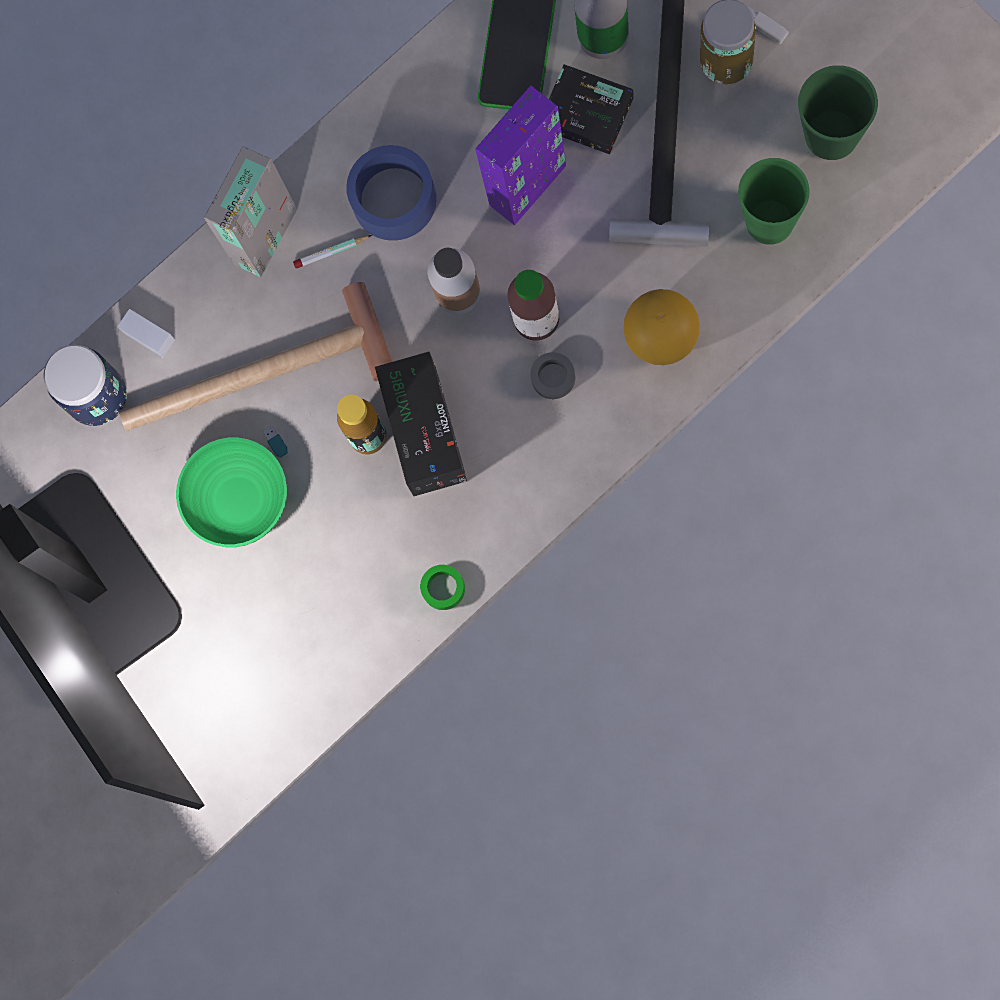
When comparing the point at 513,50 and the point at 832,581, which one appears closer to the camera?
the point at 513,50

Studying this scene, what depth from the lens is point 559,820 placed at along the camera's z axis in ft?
10.664

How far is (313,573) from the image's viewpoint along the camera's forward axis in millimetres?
2464

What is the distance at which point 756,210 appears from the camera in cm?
250.2

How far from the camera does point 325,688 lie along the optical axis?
2438 millimetres

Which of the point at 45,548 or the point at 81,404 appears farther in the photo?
the point at 81,404

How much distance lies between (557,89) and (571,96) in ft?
0.059

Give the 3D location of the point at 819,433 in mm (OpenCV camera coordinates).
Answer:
(476, -99, 3332)

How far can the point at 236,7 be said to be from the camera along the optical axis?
3.537m

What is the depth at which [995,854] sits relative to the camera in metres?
3.194

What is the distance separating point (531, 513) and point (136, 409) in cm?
45.5

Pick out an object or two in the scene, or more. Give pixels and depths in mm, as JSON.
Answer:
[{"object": "plug", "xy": [769, 27], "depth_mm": 2535}, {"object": "pencil", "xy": [329, 251], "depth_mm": 2526}]

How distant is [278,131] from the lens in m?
3.491

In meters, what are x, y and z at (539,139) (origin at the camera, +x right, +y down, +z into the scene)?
(0.042, -0.383, 2.379)

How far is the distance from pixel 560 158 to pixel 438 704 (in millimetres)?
1066

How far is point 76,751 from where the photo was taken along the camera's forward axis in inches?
96.30

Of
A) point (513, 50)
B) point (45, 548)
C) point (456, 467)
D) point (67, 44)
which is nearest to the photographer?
point (45, 548)

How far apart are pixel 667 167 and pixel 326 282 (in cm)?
40.4
